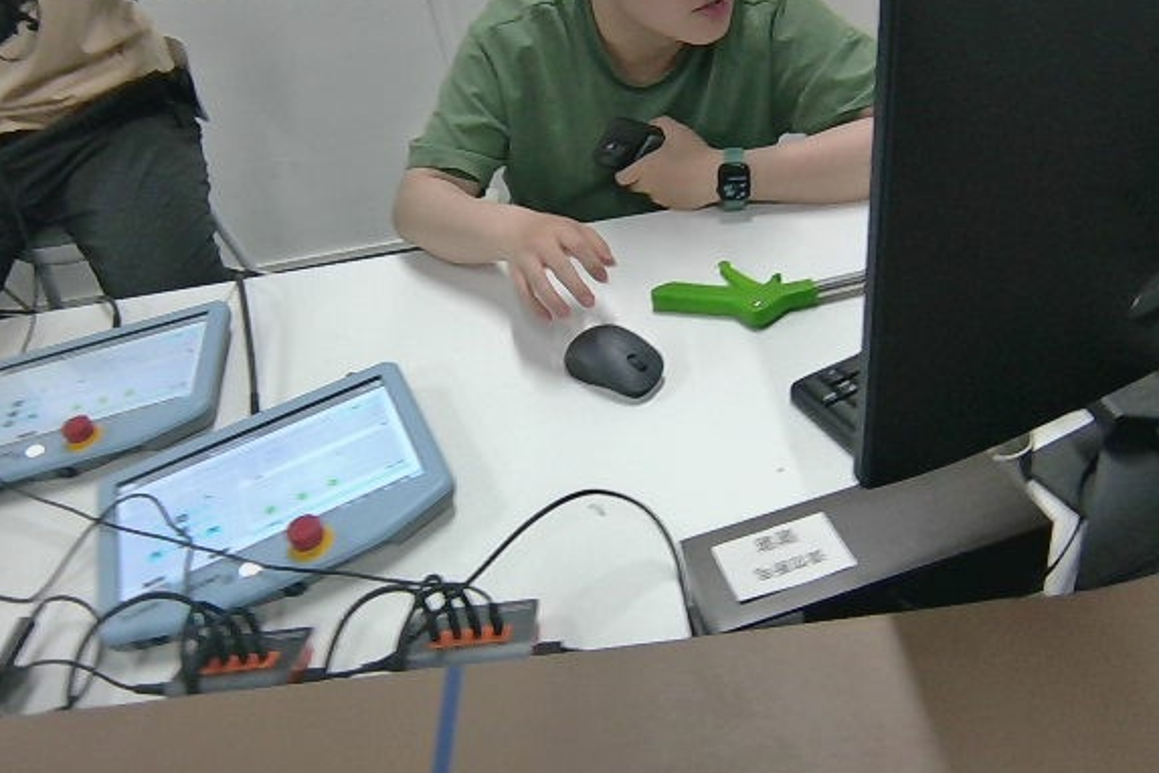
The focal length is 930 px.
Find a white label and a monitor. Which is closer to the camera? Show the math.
White label: pixel (791, 555), depth ≈ 60.5 cm
Monitor: pixel (1048, 233), depth ≈ 47.5 cm
Depths: 47.5 < 60.5
Answer: monitor
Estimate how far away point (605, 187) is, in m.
1.16
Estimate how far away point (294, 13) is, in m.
2.17
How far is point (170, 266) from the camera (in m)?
1.39
